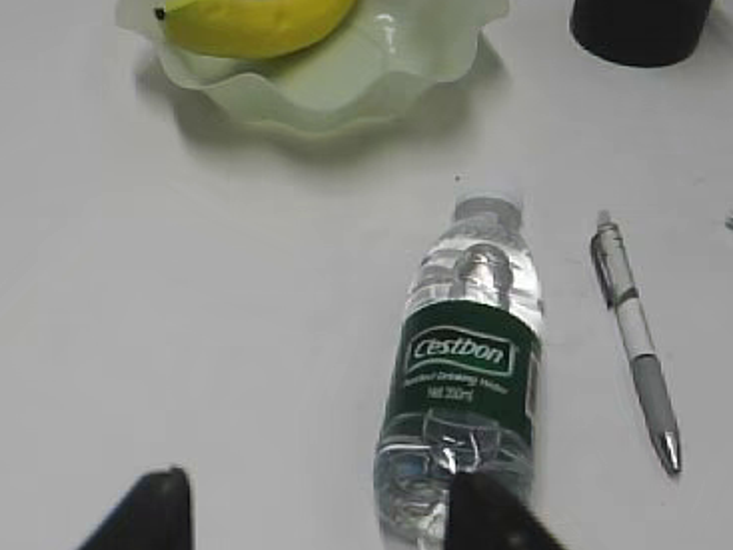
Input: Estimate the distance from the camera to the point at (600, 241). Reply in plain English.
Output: It's about 0.496 m away.
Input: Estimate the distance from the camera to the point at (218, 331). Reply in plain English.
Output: It's about 0.451 m away.
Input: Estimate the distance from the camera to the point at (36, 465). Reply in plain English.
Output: It's about 0.398 m away.
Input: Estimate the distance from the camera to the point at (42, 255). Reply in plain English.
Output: It's about 0.477 m away.
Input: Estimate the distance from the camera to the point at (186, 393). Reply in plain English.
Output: It's about 0.427 m away.
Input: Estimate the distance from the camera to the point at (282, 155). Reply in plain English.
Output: It's about 0.536 m away.
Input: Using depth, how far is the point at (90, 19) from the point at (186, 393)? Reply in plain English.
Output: roughly 0.301 m
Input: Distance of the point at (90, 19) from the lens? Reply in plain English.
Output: It's roughly 0.614 m from the lens.
